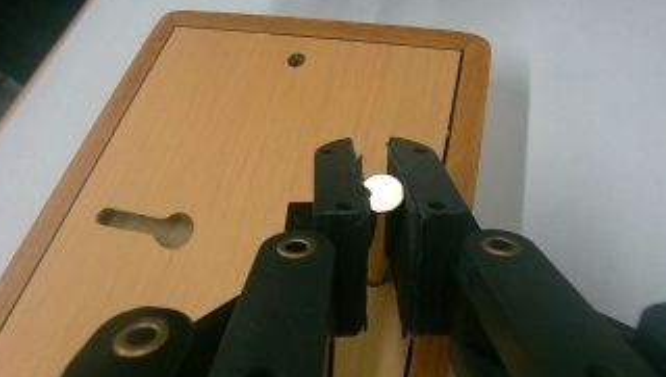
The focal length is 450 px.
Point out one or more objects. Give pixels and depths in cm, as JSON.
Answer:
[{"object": "thin brass pin", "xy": [379, 194], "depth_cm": 9.4}]

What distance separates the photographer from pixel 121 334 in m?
0.06

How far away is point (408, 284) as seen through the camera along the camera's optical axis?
86 mm

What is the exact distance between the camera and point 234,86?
0.490 feet

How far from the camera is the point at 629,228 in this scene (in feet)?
0.37

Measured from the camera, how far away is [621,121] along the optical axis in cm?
13.0

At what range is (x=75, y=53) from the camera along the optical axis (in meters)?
0.41

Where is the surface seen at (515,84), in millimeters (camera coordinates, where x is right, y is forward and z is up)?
(63, 156, 36)

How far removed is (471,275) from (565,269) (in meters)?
0.06

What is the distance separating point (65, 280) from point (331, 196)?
7.3 cm

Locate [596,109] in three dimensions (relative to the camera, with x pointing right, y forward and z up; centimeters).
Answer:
(8.0, 13.6, 2.4)

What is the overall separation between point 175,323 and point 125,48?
1.148 ft

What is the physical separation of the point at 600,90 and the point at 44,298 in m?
0.17

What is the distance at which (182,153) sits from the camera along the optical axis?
0.13 meters

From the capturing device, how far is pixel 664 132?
0.12 m

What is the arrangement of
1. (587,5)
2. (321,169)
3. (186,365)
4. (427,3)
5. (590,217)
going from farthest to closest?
(427,3), (587,5), (590,217), (321,169), (186,365)

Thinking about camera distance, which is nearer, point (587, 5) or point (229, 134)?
point (229, 134)

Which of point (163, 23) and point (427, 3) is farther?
point (427, 3)
